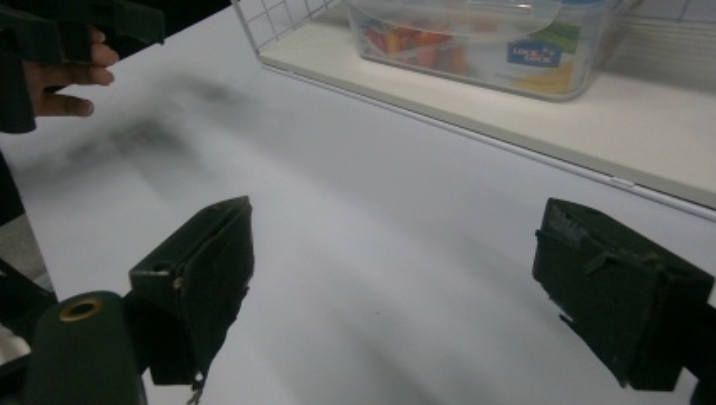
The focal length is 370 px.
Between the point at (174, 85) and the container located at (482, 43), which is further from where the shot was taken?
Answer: The point at (174, 85)
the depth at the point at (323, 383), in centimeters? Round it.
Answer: Around 16 centimeters
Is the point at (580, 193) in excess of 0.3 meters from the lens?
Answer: No
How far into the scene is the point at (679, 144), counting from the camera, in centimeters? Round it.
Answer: Around 19 centimeters
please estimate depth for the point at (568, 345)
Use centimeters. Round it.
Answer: Around 15 centimeters
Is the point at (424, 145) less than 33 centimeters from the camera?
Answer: Yes
